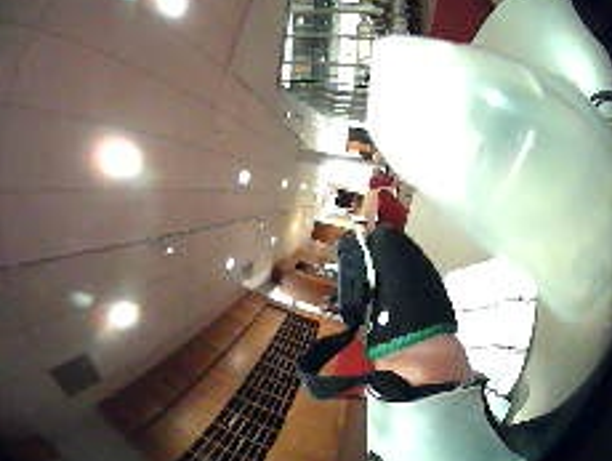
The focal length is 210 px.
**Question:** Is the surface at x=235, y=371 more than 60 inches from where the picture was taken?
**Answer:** Yes

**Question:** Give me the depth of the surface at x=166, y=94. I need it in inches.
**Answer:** Around 57.8 inches

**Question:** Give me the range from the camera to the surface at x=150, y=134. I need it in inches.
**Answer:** Around 58.9 inches

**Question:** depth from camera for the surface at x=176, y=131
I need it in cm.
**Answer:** Around 176.6 centimetres

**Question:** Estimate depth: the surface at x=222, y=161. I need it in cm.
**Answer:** Around 255.2 centimetres

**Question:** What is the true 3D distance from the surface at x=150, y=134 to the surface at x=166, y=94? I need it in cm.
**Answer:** Around 44.6 centimetres

